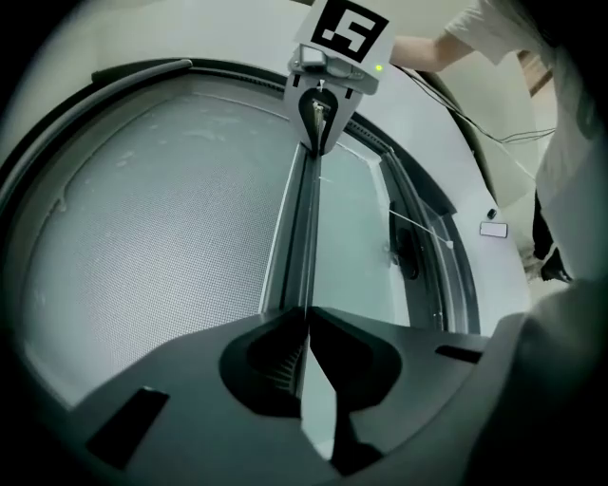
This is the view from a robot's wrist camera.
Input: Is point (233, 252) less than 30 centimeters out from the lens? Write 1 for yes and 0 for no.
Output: 1
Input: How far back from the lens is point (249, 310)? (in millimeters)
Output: 149 millimeters.
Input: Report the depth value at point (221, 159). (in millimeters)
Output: 213 millimeters.
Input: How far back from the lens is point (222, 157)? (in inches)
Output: 8.5 inches.
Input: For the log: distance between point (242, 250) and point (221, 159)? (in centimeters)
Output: 17.4 centimeters.
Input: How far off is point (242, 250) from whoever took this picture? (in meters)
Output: 0.174 meters.
